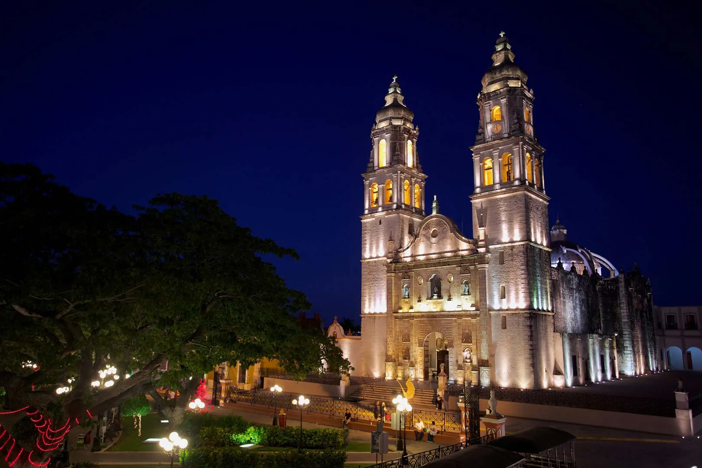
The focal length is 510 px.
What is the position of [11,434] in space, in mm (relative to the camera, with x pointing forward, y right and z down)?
(19125, -12780, 7570)

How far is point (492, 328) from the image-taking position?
35656mm

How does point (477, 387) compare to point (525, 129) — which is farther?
point (525, 129)

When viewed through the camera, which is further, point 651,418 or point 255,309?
point 651,418

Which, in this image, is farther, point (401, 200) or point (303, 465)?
point (401, 200)

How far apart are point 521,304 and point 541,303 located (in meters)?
2.04

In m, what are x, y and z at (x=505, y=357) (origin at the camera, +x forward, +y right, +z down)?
(34.47, 10.49, 8.37)

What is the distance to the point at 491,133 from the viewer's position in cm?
3875

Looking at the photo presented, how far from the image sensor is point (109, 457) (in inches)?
765

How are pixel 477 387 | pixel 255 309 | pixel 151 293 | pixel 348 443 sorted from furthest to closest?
pixel 477 387 > pixel 348 443 > pixel 255 309 > pixel 151 293

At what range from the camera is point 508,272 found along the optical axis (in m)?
35.4

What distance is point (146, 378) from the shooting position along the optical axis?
1549cm

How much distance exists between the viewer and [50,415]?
13.8 meters

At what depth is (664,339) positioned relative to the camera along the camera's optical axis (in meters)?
61.6

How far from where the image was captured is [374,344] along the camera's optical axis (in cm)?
4234

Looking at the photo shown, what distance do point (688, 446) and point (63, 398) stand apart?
23.2 m

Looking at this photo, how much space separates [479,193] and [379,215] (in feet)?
31.5

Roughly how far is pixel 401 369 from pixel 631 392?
15621 millimetres

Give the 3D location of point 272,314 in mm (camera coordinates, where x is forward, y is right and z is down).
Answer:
(15922, -2468, 2522)

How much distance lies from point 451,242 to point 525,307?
7731 mm

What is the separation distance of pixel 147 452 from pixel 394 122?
33.5 metres

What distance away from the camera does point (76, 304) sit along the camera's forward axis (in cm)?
1260

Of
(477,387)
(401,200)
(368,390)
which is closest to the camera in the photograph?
(477,387)
